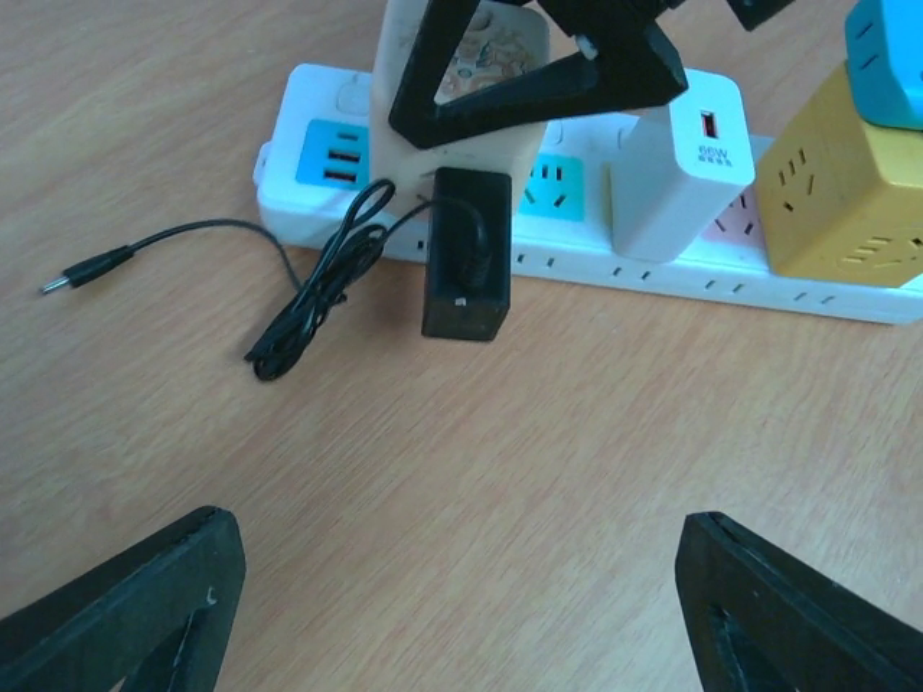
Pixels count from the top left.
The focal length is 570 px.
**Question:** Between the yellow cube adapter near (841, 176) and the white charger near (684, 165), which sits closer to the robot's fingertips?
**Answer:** the white charger

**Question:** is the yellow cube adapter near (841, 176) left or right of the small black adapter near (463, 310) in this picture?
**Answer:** right

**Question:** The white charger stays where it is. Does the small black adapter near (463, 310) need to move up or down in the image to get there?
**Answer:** up

